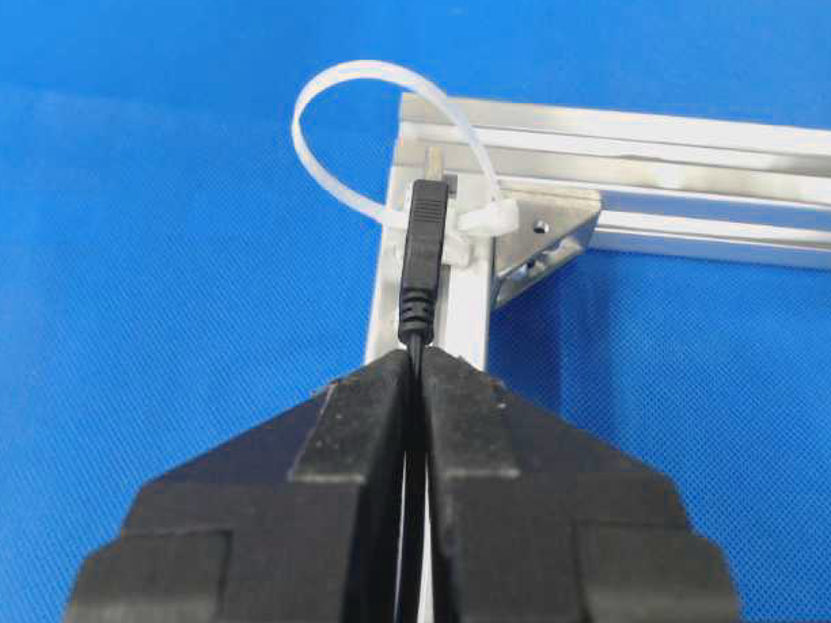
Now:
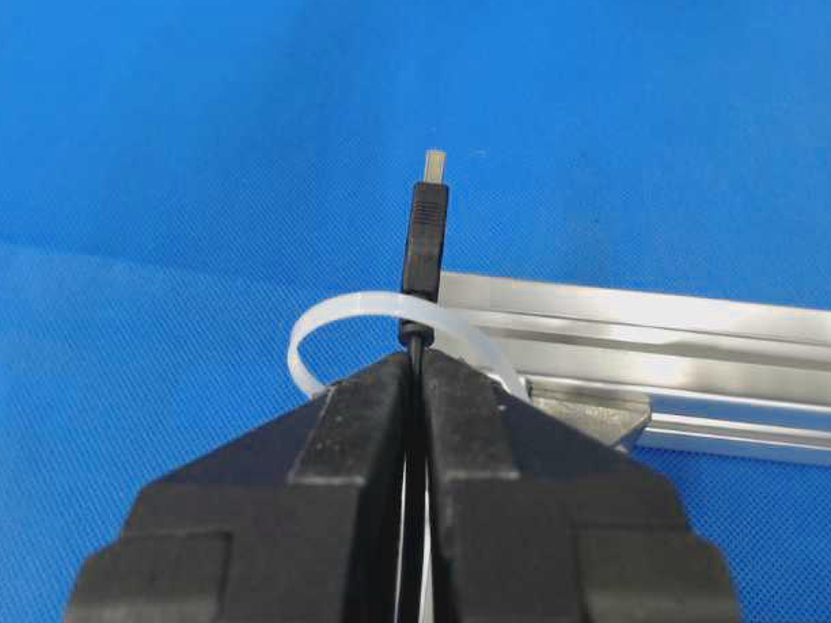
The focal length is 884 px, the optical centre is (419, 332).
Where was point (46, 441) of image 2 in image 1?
[83, 252]
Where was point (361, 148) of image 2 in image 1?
[354, 18]
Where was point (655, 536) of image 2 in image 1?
on the gripper
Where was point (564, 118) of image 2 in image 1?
out of view
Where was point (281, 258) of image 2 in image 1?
[284, 107]
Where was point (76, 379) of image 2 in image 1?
[107, 203]
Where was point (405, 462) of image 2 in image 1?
on the gripper
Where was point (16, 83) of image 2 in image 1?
out of view
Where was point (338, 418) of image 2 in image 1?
on the gripper
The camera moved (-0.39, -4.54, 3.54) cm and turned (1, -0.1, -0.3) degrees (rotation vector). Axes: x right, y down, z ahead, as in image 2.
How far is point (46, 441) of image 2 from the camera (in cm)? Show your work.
Match in image 1: (83, 252)
Lens distortion: small
With the camera's turn undone = (83, 252) rotated by (-1, 0.1, 0.3) degrees = (86, 266)
Parallax in y = 266 − 441 = -175 px
Pixels from centre = 266 − 332 = -66 px
Depth = (focal length × move down − pixels from centre × move ahead) / parallax = (884 × (-4.54) − (-66) × 3.54) / (-175) = (-4013.36 − (-233.64)) / (-175) = -3779.72 / (-175) = 21.6 cm
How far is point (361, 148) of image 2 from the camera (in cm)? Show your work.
Match in image 1: (354, 18)
Lens distortion: small
With the camera's turn undone = (354, 18) rotated by (-1, 0.1, 0.3) degrees = (358, 35)
Parallax in y = 35 − 148 = -113 px
Pixels from centre = 35 − 332 = -297 px
Depth = (focal length × move down − pixels from centre × move ahead) / parallax = (884 × (-4.54) − (-297) × 3.54) / (-113) = (-4013.36 − (-1051.38)) / (-113) = -2961.98 / (-113) = 26.2 cm
